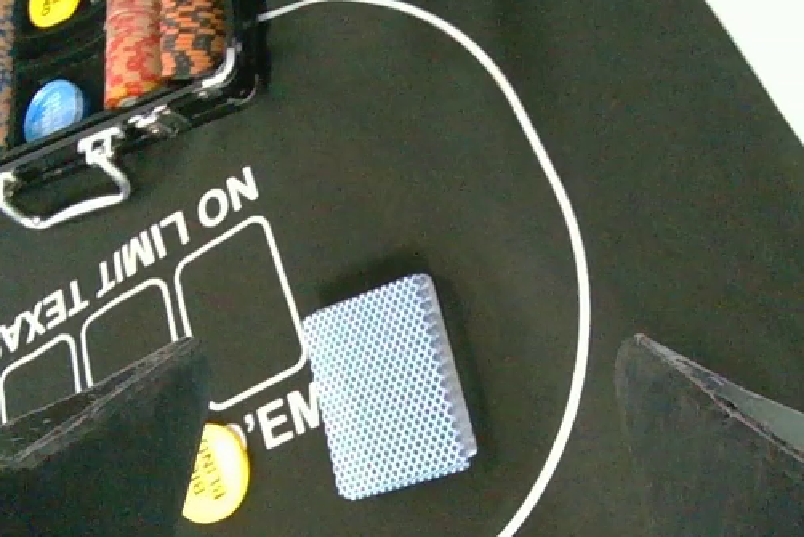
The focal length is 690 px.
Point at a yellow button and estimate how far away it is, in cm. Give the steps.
Location: (220, 478)
Edge pixels: (208, 522), (232, 431)
Apparent size = sqrt((232 - 208)**2 + (522 - 431)**2) = 94 px
Real size ~ 4.8 cm
Depth = focal length * real size / apparent size = 690 * 4.8 / 94 = 35.2 cm
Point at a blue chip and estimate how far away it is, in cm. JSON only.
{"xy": [55, 113], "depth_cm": 45.8}
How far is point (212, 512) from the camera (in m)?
0.358
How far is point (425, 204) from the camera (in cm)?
34.8
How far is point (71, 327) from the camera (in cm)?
43.6
